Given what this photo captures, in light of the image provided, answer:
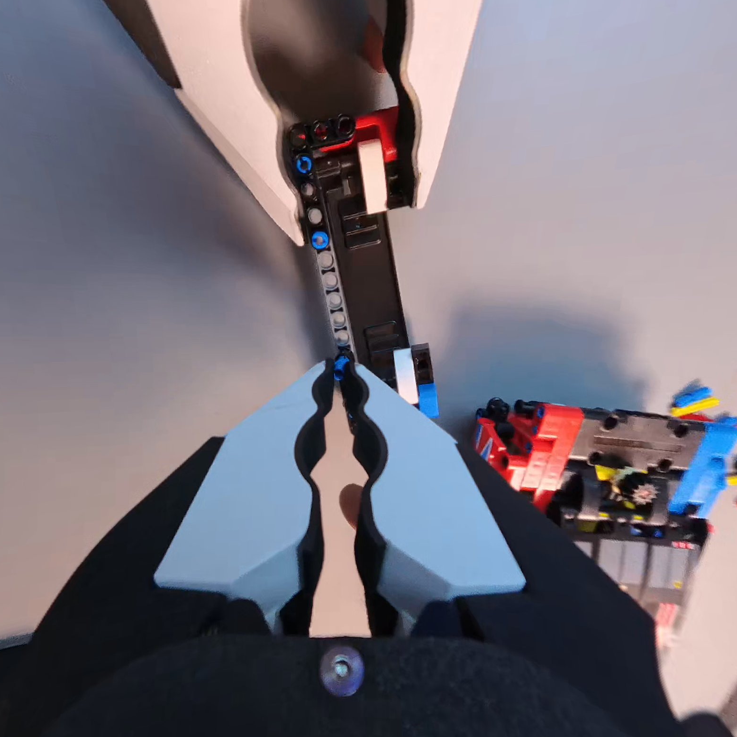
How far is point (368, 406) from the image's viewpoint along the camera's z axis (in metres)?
0.108

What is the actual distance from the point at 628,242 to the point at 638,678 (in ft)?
0.620

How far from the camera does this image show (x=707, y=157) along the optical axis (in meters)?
0.185

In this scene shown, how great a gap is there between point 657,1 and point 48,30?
224 millimetres

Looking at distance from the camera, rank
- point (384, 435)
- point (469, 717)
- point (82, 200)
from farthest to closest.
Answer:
1. point (82, 200)
2. point (384, 435)
3. point (469, 717)

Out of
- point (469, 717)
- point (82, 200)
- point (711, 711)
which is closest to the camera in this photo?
point (469, 717)

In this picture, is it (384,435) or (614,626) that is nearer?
(614,626)

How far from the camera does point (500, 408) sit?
18.0 cm

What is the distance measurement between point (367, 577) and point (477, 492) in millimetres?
29

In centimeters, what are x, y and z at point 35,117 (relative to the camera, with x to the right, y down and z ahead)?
(-12.6, -9.2, 14.5)

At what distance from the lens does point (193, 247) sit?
164mm

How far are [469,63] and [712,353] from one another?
184mm

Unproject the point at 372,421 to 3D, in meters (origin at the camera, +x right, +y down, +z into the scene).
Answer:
(0.000, 0.015, 0.101)

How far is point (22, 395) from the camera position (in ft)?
0.553

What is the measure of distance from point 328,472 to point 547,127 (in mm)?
184

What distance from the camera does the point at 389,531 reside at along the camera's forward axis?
7.0 cm

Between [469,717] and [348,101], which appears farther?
[348,101]

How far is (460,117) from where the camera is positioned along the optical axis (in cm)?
16.7

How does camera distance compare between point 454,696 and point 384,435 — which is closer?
point 454,696

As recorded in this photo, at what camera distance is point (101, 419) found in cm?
17.7

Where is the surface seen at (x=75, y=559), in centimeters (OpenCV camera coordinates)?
(-16.7, 10.9, 19.4)

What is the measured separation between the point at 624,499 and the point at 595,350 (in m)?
0.073

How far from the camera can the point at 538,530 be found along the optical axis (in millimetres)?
73
